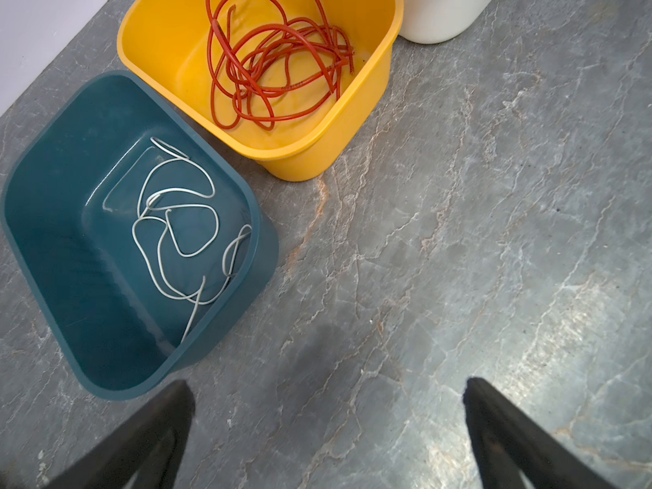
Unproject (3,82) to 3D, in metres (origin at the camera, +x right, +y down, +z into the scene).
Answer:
(-0.461, -0.216, 0.384)

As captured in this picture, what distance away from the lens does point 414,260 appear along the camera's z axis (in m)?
0.213

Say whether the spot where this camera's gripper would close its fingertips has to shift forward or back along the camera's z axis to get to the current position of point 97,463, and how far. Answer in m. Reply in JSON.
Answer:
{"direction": "back", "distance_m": 0.034}

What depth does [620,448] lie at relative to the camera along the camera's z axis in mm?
165

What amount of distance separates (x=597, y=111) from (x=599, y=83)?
23 mm

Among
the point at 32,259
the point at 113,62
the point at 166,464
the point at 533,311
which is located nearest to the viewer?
the point at 166,464

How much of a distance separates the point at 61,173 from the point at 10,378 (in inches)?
7.92

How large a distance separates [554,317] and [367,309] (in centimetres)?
12.3

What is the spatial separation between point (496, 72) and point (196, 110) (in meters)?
0.287

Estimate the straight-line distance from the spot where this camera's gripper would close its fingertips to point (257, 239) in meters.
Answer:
0.101

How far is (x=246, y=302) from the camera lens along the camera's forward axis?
8.28 inches

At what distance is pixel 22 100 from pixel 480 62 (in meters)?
0.574

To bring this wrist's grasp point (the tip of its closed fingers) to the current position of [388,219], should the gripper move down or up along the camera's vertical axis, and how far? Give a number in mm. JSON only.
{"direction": "up", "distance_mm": 69}

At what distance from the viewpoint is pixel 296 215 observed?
243mm

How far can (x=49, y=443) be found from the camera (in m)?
0.249

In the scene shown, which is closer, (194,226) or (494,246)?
(494,246)

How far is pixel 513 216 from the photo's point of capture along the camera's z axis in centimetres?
20.4

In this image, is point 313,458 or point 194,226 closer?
point 313,458

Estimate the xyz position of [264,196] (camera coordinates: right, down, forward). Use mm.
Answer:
(-57, -42, 254)

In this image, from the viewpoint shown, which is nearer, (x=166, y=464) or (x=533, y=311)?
(x=166, y=464)

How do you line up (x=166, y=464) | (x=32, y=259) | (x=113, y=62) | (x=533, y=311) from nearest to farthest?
(x=166, y=464), (x=533, y=311), (x=32, y=259), (x=113, y=62)

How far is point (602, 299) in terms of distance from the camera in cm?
18.2

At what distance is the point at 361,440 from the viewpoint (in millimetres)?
195

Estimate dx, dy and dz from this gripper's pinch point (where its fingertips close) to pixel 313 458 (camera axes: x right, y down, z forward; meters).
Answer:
(-0.007, 0.094, 0.104)

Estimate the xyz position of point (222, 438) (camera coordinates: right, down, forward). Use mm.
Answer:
(-81, 142, 216)

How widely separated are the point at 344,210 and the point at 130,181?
23.3cm

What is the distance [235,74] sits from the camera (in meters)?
0.257
